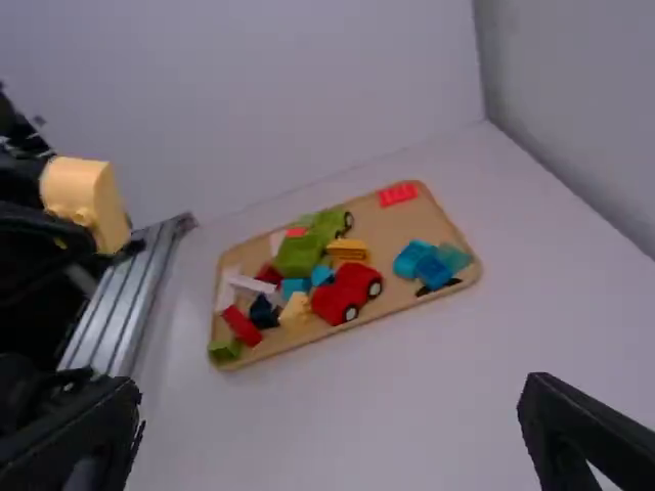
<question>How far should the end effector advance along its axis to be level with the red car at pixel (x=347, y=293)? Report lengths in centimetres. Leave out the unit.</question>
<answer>37.2</answer>
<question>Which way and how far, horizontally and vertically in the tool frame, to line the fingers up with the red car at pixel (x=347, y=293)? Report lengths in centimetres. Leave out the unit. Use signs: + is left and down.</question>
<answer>-2.1, 20.3</answer>
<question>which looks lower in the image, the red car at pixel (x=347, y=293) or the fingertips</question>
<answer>the fingertips</answer>
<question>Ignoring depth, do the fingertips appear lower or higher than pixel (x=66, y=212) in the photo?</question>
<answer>lower</answer>
